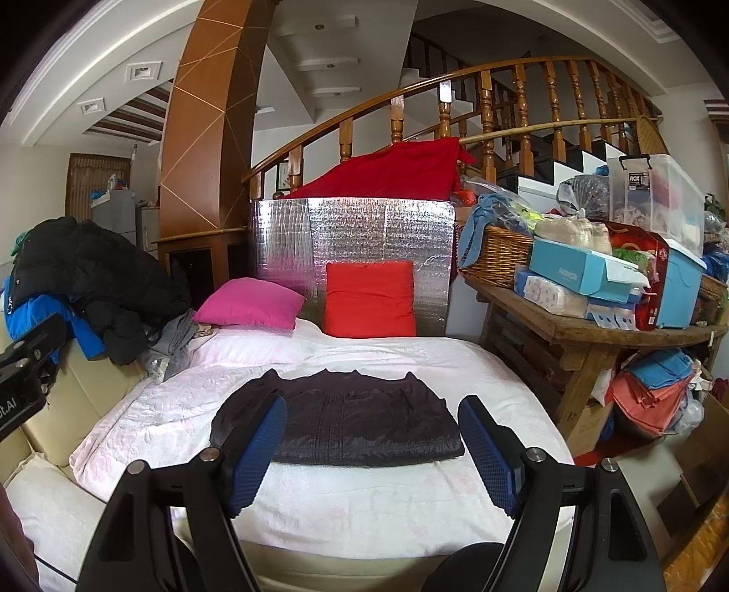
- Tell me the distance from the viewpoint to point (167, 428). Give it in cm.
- Close to 56.4 cm.
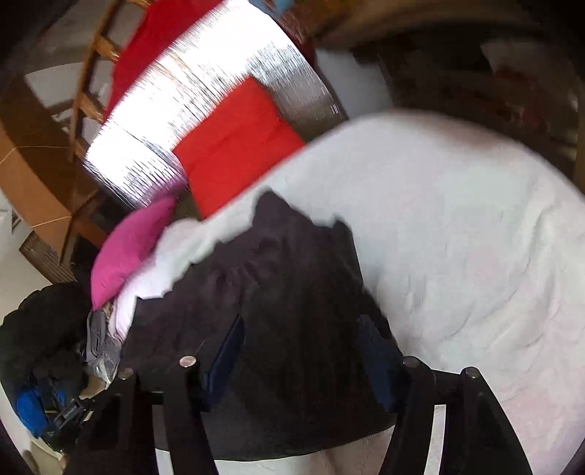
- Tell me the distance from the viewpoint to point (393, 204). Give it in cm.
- Close to 24.9 cm.
